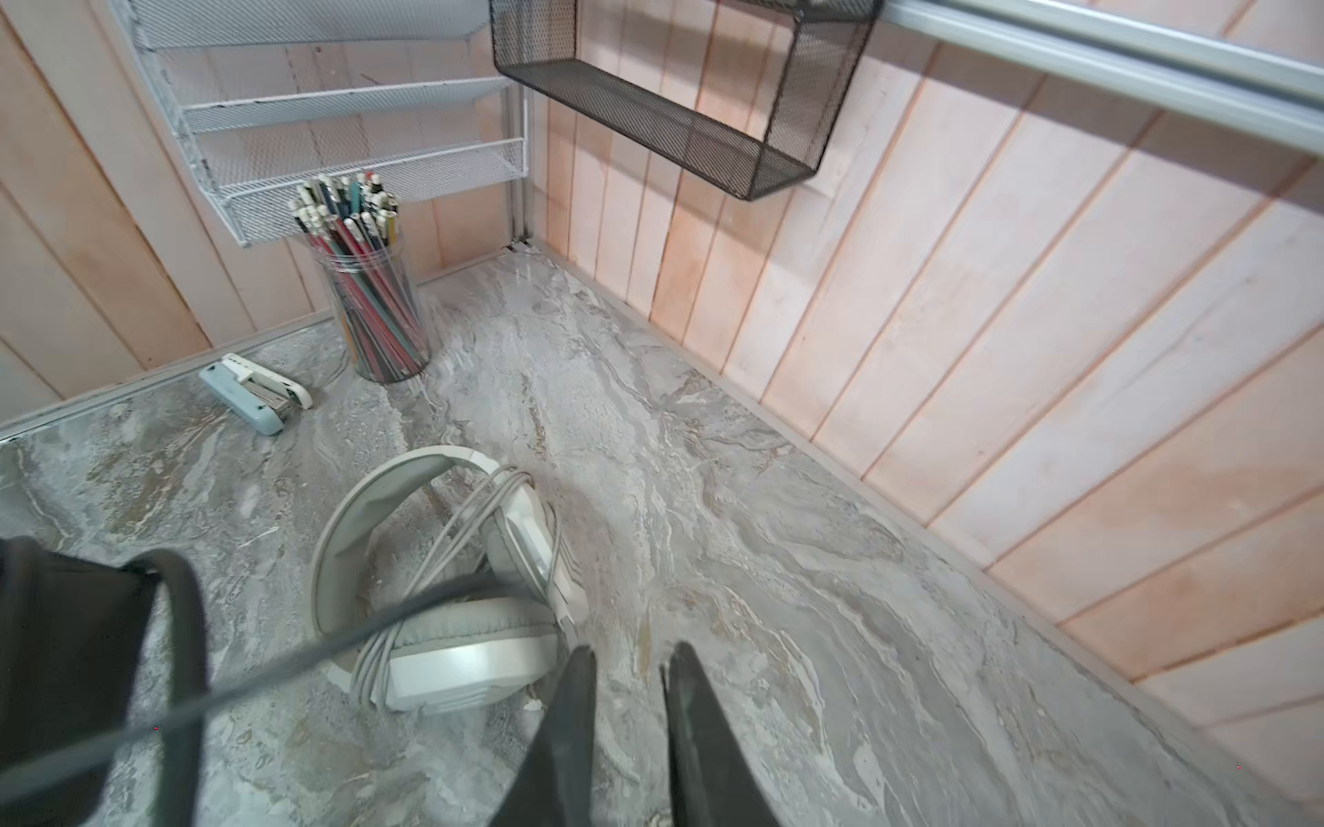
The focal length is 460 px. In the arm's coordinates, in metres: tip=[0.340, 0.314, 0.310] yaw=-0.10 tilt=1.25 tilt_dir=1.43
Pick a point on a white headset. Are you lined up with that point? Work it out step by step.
White headset: pixel (466, 666)
Spot straight below the gripper: (569, 822)
Offset right in the image ~ -0.067 m
Offset up in the image ~ 0.057 m
Image right, in the arm's axes = (cos(yaw), sin(yaw)) = (cos(-0.10), sin(-0.10)) = (0.995, -0.100)
Image up, in the arm's axes = (-sin(yaw), cos(yaw)) = (0.100, 0.995)
Move = offset right * image right + offset up * image up = -0.067 * (0.995, -0.100) + 0.057 * (0.100, 0.995) = (-0.061, 0.063) m
New position = tip + move = (0.340, 0.314) + (-0.061, 0.063) = (0.279, 0.377) m
Distance to move = sqrt((-0.061)**2 + 0.063**2) = 0.088 m
Lined up (within 0.02 m)? 0.088 >= 0.02, so no
